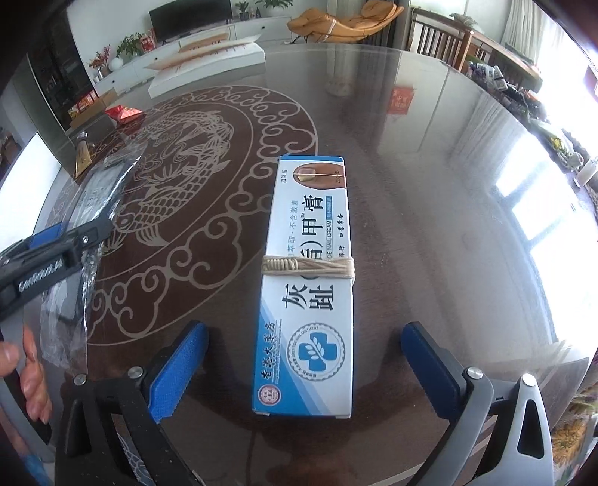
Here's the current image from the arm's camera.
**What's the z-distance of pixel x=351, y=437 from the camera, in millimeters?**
88 mm.

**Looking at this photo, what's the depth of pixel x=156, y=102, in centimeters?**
24 cm.

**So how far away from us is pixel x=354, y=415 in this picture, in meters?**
0.09 m.

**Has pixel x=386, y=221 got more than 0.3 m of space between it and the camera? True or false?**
False.

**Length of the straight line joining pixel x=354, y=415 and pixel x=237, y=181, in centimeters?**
16 cm.

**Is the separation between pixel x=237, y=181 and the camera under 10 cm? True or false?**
False.

